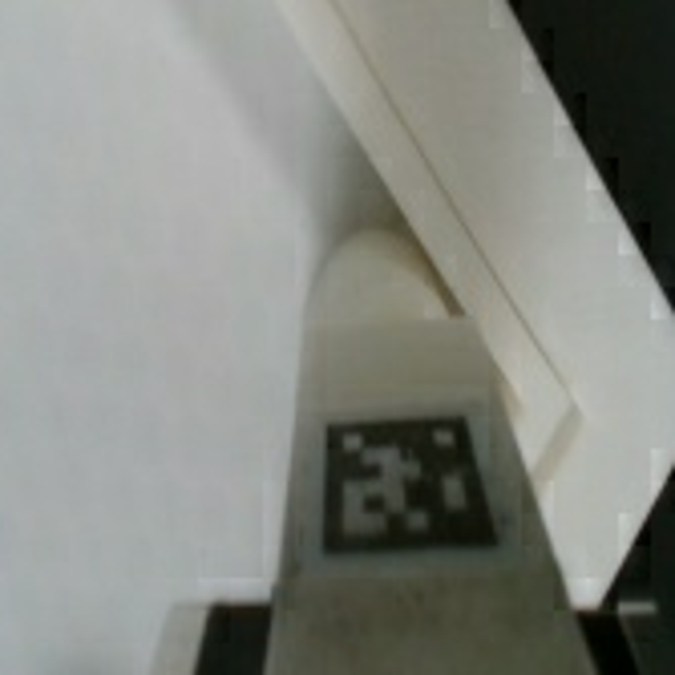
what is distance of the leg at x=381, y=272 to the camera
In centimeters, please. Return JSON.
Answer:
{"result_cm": 12.7}
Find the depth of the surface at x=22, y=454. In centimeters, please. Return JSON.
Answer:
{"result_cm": 14.3}
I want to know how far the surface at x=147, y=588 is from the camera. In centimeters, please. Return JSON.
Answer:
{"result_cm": 15.1}
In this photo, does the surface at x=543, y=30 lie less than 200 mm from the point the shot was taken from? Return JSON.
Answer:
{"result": true}
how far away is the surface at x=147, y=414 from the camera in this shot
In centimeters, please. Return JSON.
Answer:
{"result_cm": 14.4}
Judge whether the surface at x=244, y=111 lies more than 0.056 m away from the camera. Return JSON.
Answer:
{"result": true}
